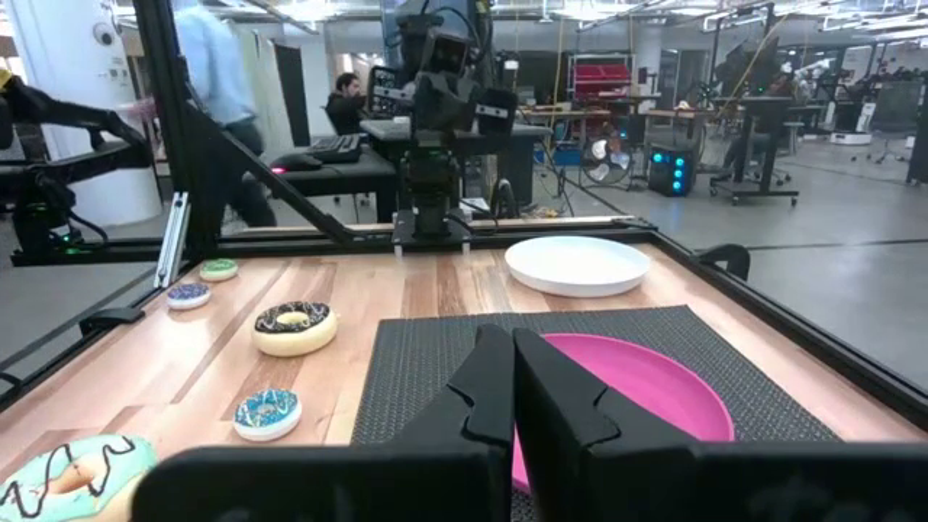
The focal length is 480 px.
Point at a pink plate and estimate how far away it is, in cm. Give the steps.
Position in the image: (648, 377)
Edges: (574, 333), (733, 429)
Size in the image = sqrt((733 - 574)^2 + (429 - 333)^2) = 186 px
Real size: about 15.1 cm
Distance from the camera = focal length * real size / size in the image = 480 * 15.1 / 186 = 39.0 cm
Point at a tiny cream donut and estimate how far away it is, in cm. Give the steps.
Position in the image: (295, 326)
Edges: (254, 329), (335, 329)
Size in the image = 335 - 254 = 81 px
Real size: about 7.6 cm
Distance from the camera = focal length * real size / size in the image = 480 * 7.6 / 81 = 45.0 cm
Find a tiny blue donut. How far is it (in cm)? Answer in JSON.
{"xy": [268, 412], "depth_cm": 35.5}
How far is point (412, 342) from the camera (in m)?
0.482
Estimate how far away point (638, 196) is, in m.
4.005
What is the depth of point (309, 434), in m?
0.355
